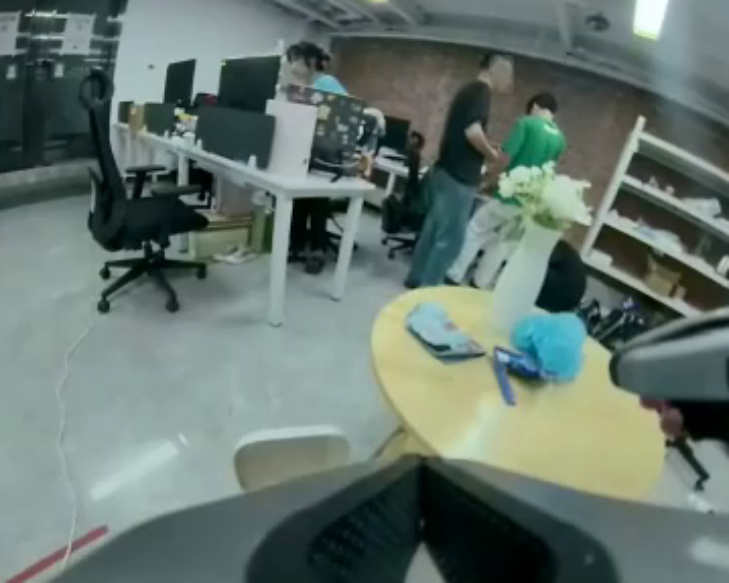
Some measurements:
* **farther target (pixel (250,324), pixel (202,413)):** pixel (250,324)
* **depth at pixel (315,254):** 2.3 metres
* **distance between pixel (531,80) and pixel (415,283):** 2.9 metres
